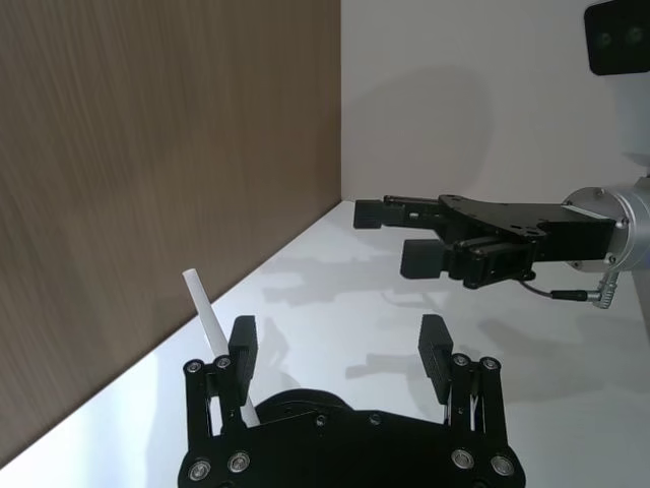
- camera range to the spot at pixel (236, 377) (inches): 6.1
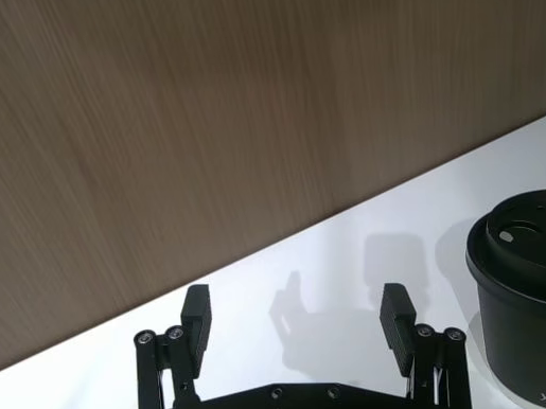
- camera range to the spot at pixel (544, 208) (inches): 8.2
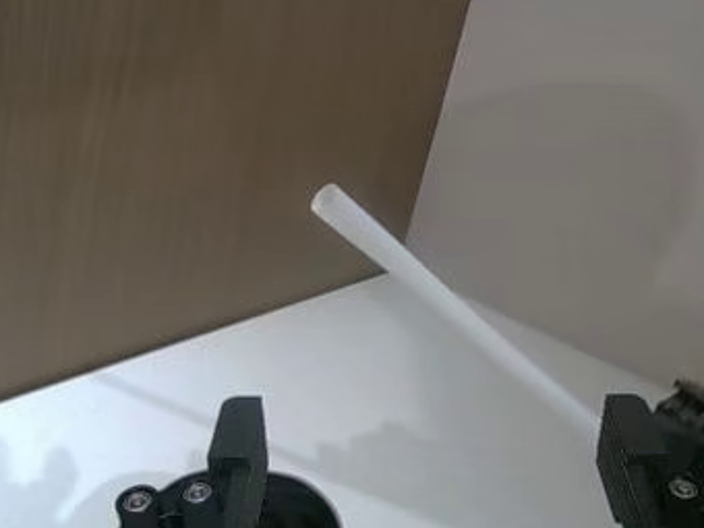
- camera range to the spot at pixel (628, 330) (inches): 31.9
